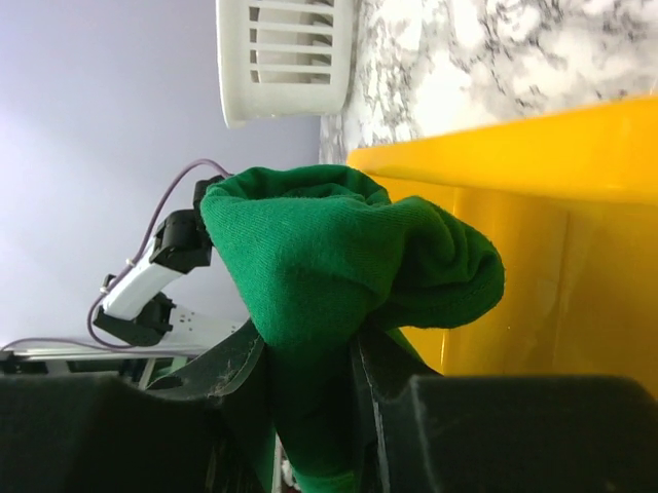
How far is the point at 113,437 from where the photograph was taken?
3.9 cm

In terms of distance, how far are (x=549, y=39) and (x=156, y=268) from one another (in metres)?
0.555

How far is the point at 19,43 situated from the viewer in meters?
0.784

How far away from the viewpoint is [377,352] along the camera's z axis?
0.089 m

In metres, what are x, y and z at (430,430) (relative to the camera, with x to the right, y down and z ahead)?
(0.009, 0.017, 0.038)

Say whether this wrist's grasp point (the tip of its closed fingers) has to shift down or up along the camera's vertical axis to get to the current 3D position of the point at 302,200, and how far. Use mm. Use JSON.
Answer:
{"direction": "up", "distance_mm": 32}

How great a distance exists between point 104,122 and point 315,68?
2.041ft

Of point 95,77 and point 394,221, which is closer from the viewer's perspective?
point 394,221

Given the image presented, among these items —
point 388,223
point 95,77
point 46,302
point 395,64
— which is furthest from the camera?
point 46,302

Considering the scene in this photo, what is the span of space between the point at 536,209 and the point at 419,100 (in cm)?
16.1

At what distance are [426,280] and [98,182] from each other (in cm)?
101.3

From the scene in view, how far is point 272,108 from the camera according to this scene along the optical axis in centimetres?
51.9

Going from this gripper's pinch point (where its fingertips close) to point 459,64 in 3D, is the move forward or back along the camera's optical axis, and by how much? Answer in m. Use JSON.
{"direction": "forward", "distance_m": 0.073}

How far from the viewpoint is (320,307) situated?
0.099 metres

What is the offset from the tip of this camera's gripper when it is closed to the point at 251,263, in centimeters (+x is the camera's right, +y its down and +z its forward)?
(-1.5, -1.6, -4.5)

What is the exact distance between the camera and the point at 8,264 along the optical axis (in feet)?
3.196

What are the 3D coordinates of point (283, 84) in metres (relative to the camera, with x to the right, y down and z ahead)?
(-0.060, -0.201, 0.492)

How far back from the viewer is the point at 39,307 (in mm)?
1045

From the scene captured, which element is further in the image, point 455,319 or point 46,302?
point 46,302

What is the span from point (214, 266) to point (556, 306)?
3.343 feet

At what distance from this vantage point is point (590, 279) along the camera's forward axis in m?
0.124

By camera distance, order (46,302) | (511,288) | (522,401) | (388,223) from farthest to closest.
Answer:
(46,302)
(511,288)
(388,223)
(522,401)

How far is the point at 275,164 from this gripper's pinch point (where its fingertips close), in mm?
861

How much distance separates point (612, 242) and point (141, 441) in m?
0.126

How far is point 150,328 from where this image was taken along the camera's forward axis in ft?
2.289

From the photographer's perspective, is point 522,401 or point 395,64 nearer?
point 522,401

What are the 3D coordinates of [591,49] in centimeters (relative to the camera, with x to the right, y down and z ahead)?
(8.4, -6.4, 12.9)
